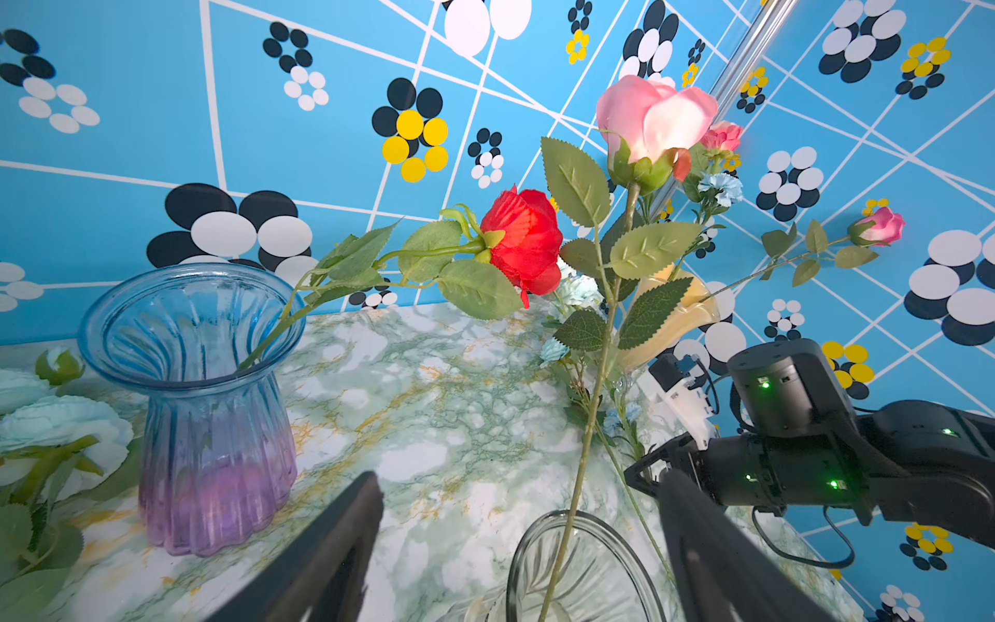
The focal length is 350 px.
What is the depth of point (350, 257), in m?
0.228
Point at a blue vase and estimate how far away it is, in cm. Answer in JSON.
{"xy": [171, 331], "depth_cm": 22.3}
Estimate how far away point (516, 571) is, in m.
0.188
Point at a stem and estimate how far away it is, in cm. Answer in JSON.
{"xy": [634, 186], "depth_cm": 21.1}
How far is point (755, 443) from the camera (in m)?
0.318
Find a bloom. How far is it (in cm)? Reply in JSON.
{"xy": [876, 229], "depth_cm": 51.5}
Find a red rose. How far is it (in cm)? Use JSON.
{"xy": [523, 214], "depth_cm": 23.9}
